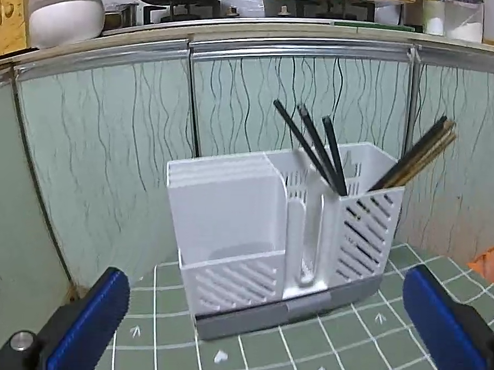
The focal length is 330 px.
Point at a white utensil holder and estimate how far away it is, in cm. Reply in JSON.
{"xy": [262, 232], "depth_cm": 32.2}
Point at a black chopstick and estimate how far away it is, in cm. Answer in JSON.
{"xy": [344, 186], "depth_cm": 31.3}
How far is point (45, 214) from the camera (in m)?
0.755
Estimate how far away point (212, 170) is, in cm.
31.6
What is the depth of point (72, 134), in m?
0.663
